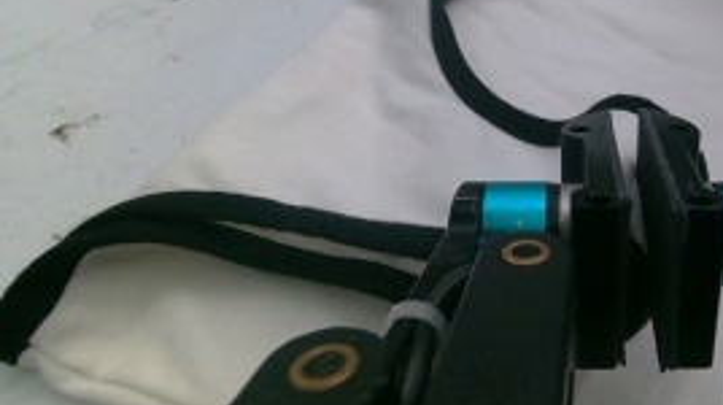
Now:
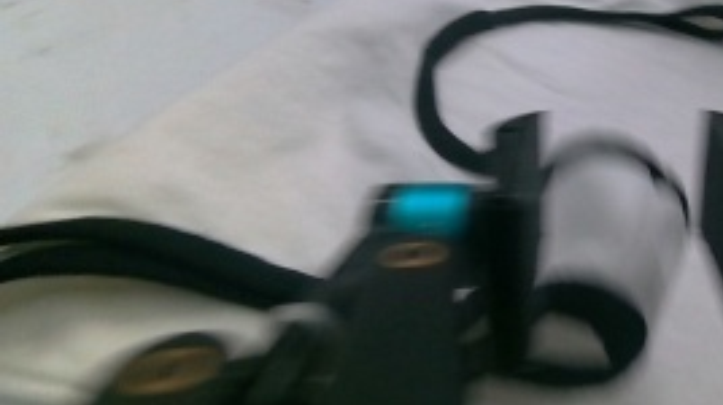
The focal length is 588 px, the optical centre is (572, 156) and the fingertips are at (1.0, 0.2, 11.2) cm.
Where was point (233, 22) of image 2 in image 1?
[339, 10]
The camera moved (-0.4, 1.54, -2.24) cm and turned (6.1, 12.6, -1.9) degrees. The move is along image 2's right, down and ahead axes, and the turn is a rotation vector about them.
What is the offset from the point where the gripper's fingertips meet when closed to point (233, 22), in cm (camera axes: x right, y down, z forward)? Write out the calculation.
In image 1: (339, 10)
Lens distortion: small
With the camera's turn undone = (339, 10) rotated by (-6.1, -12.6, 1.9) degrees = (185, 51)
Parallax in x = 185 - 233 = -48 px
Pixels from centre = 185 - 572 = -387 px
Depth = (focal length · move right - pixels from centre · move ahead) / parallax = (588 · (-0.4) - (-387) · (-2.24)) / (-48) = (-235.2 - 866.88) / (-48) = -1102.08 / (-48) = 23.0 cm
Right of the camera = (x - centre x) · depth / focal length = (233 - 572) · 23.0 / 588 = -13.3 cm
Down from the camera = (y - centre y) · depth / focal length = (22 - 156) · 23.0 / 588 = -5.2 cm
Offset = (right, down, depth) - fingertips = (-13.3, -5.2, 23.0) - (1.0, 0.2, 11.2) = (-14.3, -5.4, 11.8) cm
Is that point where the fingertips would close? no
